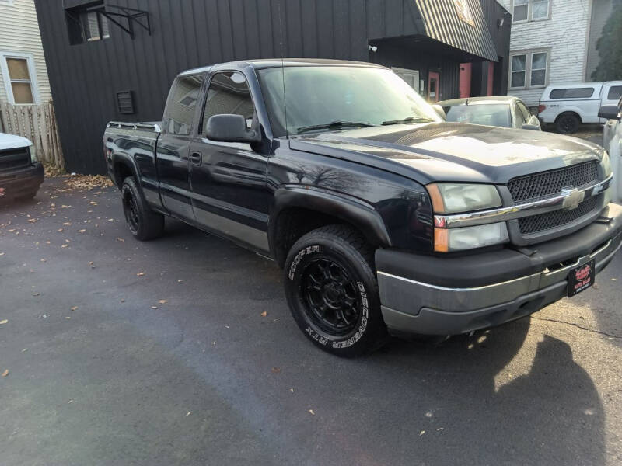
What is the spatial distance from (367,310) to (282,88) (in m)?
1.79

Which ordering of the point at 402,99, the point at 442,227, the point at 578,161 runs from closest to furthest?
the point at 442,227 → the point at 578,161 → the point at 402,99

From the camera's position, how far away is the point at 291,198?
9.63 ft

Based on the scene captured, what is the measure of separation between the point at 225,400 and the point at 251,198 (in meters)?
1.44

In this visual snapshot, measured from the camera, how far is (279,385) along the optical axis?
275cm

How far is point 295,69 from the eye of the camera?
3625 millimetres

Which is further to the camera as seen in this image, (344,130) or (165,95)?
(165,95)

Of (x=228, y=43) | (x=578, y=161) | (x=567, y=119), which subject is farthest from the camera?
(x=567, y=119)

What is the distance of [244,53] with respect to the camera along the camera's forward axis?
9141 millimetres

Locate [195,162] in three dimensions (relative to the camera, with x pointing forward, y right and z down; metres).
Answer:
(4.02, -1.00, -0.61)

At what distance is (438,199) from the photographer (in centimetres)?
221

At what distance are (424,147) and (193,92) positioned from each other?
2.53 m

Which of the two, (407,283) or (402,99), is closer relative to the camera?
(407,283)

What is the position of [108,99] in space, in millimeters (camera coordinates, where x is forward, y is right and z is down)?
(11461, -4972, -3274)

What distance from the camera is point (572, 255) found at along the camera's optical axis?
8.00ft

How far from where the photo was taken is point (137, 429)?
7.92 ft

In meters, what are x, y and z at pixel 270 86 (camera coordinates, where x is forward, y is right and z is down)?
(3.44, -0.30, -1.08)

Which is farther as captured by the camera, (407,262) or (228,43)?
(228,43)

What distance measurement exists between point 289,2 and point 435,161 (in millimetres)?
7020

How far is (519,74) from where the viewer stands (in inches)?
807

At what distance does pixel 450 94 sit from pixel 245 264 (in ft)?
33.3

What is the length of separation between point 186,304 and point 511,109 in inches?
231

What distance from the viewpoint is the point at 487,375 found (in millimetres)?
2748
